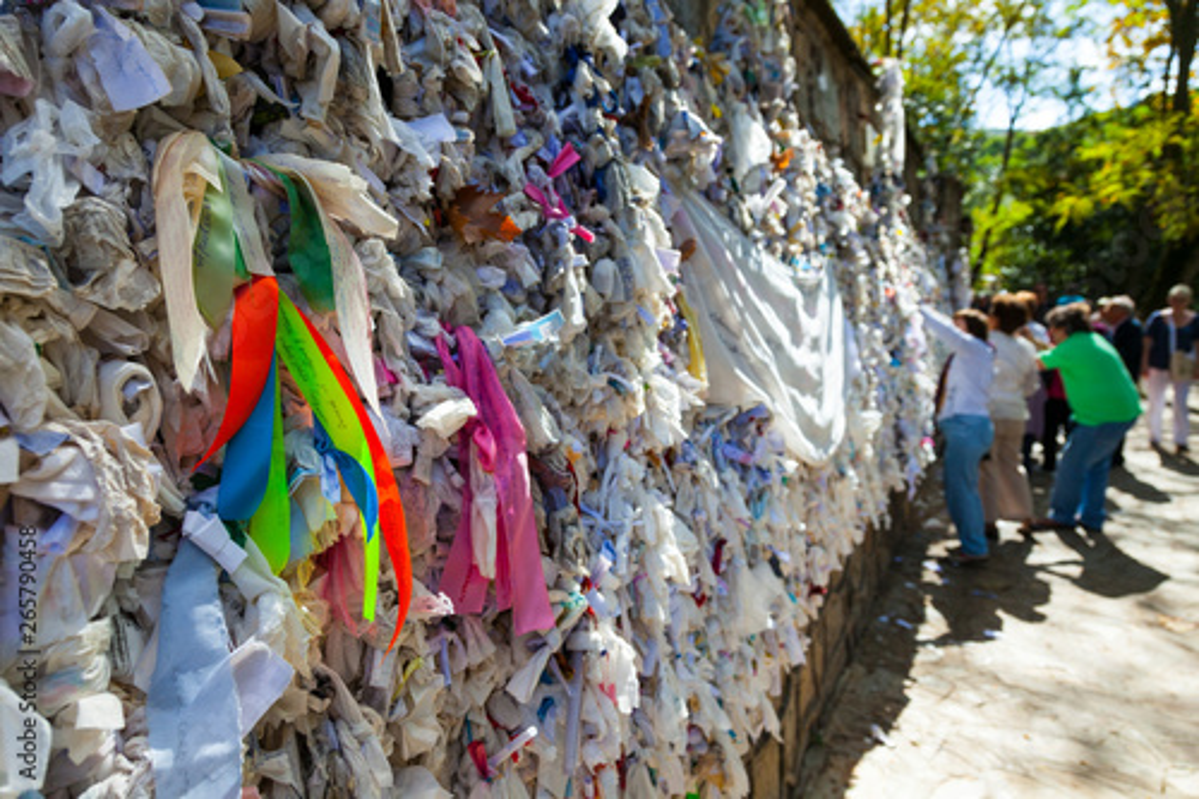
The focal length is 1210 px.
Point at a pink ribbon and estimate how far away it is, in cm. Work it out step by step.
Pixel: (511, 495)
Edge pixels: (471, 329), (519, 634)
Size in the image = sqrt((519 - 471)**2 + (634 - 329)**2) = 309 px
Physical size ~ 40.9 cm
Depth = focal length * physical size / size in the image = 1210 * 40.9 / 309 = 160.2 cm
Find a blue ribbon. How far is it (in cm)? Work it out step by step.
Pixel: (250, 457)
Edge pixels: (231, 519), (274, 358)
Size in the image = sqrt((274 - 231)**2 + (519 - 358)**2) = 167 px
Physical size ~ 17.0 cm
Depth = focal length * physical size / size in the image = 1210 * 17.0 / 167 = 123.2 cm
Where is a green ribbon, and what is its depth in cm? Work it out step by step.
Pixel: (329, 418)
Edge pixels: (286, 296), (372, 617)
Size in the image = sqrt((372 - 286)**2 + (617 - 296)**2) = 332 px
Physical size ~ 35.9 cm
Depth = focal length * physical size / size in the image = 1210 * 35.9 / 332 = 130.8 cm
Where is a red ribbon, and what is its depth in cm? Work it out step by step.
Pixel: (382, 485)
Edge pixels: (303, 313), (399, 637)
Size in the image = sqrt((399 - 303)**2 + (637 - 313)**2) = 338 px
Physical size ~ 38.0 cm
Depth = focal length * physical size / size in the image = 1210 * 38.0 / 338 = 136.0 cm
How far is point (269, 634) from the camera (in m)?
1.20
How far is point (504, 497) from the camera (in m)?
1.59
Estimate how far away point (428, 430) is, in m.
1.47
